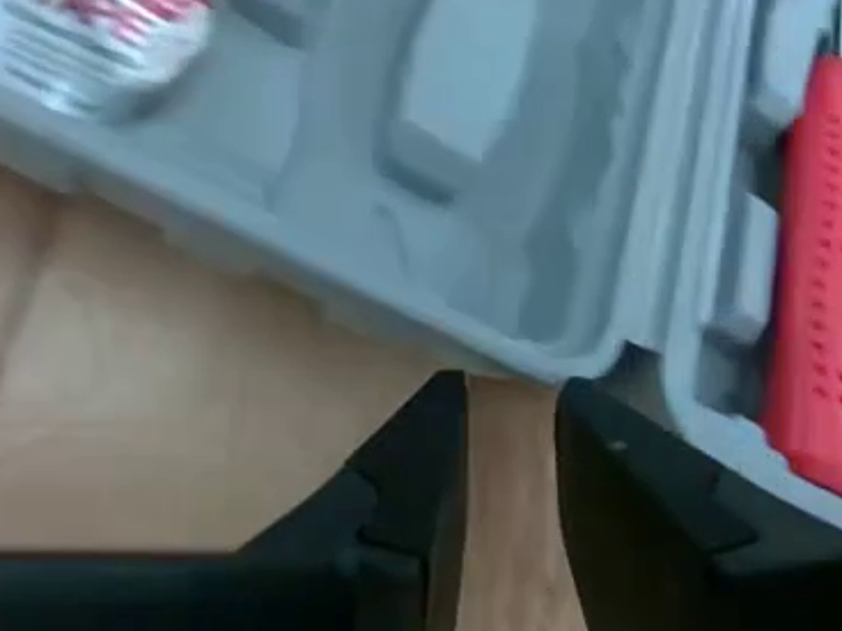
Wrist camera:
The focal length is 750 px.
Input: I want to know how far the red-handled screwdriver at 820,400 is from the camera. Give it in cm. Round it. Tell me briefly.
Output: The red-handled screwdriver at 820,400 sits 14 cm from the camera.
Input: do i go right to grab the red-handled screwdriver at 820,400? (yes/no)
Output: Yes
